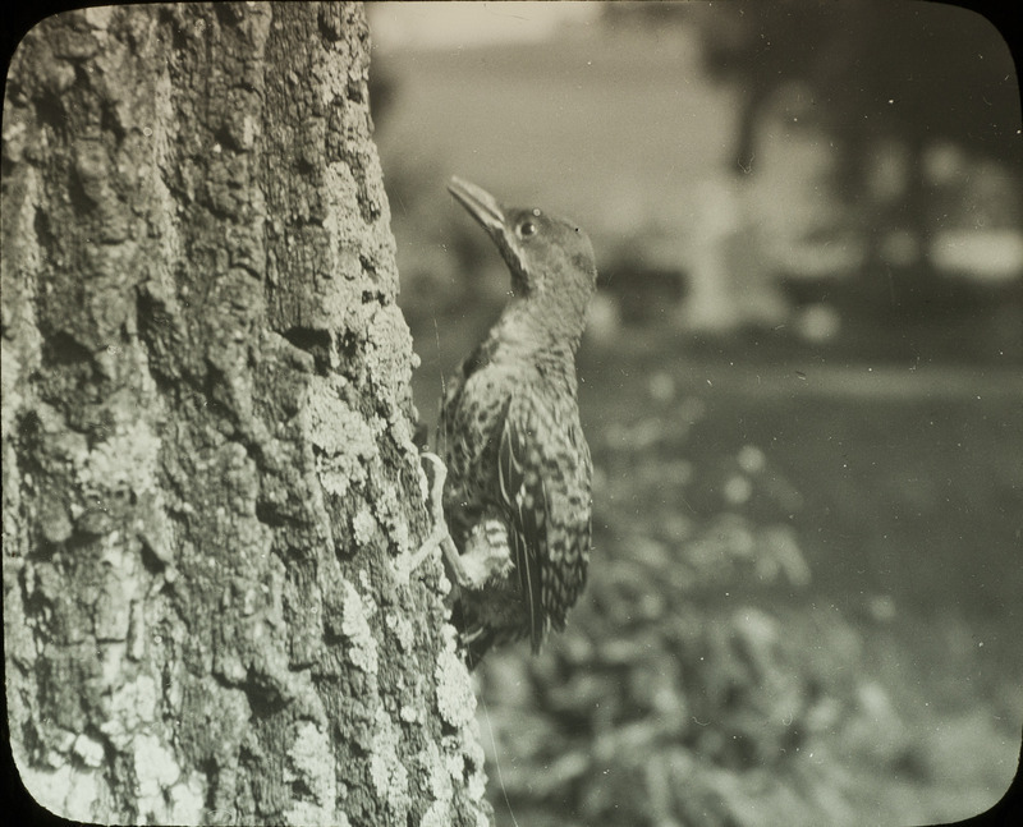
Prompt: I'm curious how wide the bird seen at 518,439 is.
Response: 5.7cm

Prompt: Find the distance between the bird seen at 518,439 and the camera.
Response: 40.0cm

